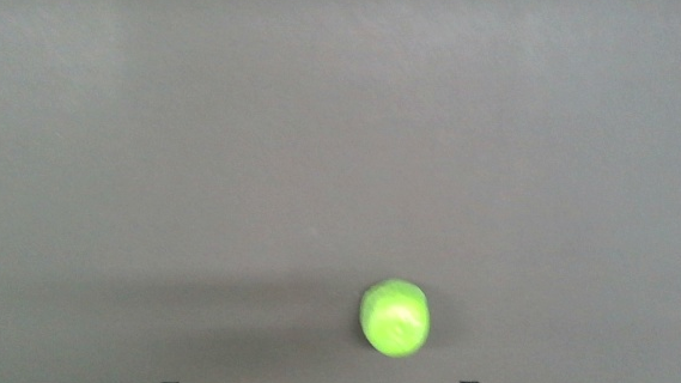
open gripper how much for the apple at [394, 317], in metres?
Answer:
0.073m
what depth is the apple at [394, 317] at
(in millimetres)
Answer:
464mm
